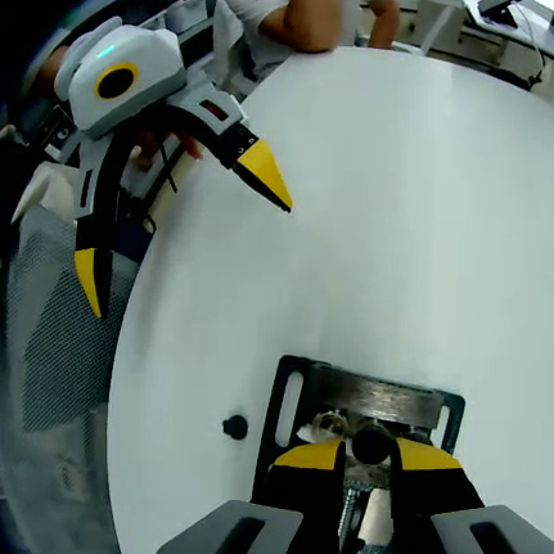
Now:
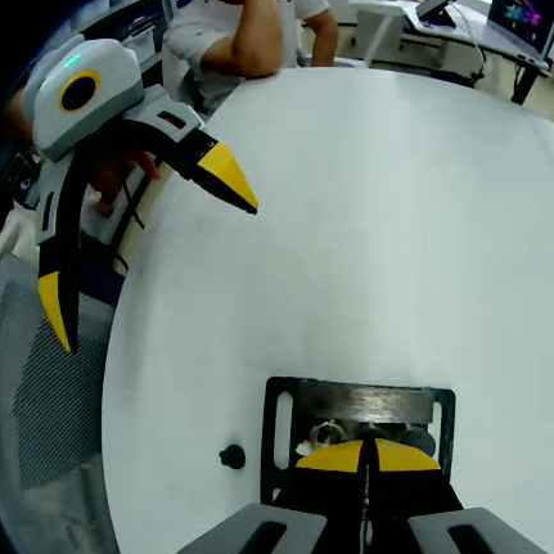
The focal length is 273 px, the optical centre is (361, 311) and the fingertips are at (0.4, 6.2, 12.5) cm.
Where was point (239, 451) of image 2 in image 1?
[242, 422]
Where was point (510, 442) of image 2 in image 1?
[507, 457]
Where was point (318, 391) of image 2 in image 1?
[327, 379]
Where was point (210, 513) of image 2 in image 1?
[208, 478]
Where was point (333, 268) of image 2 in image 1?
[361, 260]
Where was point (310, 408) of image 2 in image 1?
[316, 395]
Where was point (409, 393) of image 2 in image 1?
[418, 396]
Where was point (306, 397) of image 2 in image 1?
[314, 384]
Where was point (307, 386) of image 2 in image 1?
[318, 372]
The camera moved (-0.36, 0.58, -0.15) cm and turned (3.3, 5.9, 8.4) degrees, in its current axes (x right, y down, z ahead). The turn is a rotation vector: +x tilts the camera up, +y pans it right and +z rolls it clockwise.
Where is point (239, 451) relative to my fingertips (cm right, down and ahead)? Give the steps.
In image 1: (242, 422)
Lens distortion: too large to triangulate
Estimated depth ≈ 16.2 cm
Right of the camera ≈ -8.7 cm
Down from the camera ≈ 10.0 cm
From the fingertips = (right, down, depth) - fingertips = (-8.7, 10.0, 16.2) - (0.4, 6.2, 12.5) = (-9.1, 3.8, 3.7) cm
If I closed now, would that point be between the fingertips? no
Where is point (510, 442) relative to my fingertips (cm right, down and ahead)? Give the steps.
In image 1: (507, 457)
Lens distortion: too large to triangulate
Estimated depth ≈ 17.9 cm
Right of the camera ≈ 12.2 cm
Down from the camera ≈ 10.7 cm
From the fingertips = (right, down, depth) - fingertips = (12.2, 10.7, 17.9) - (0.4, 6.2, 12.5) = (11.8, 4.5, 5.4) cm
If I closed now, would that point be between the fingertips? no
